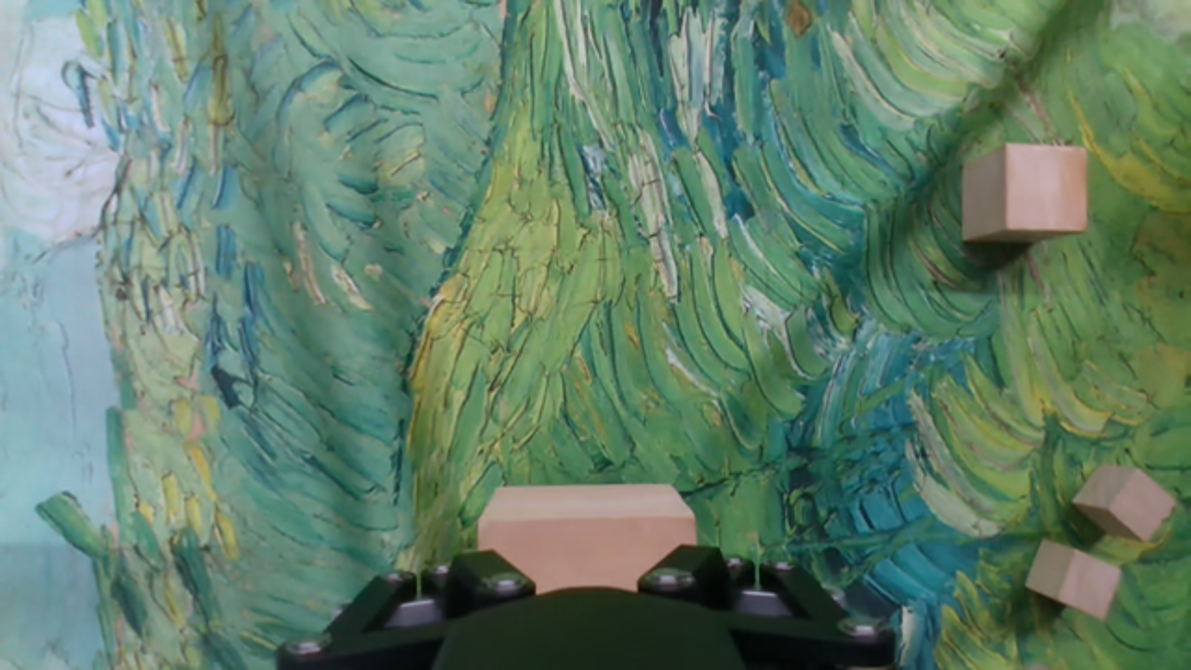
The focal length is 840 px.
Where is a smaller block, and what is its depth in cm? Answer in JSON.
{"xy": [1123, 499], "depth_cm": 31.2}
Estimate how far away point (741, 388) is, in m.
0.32
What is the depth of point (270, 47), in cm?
29.7
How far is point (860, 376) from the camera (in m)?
0.32
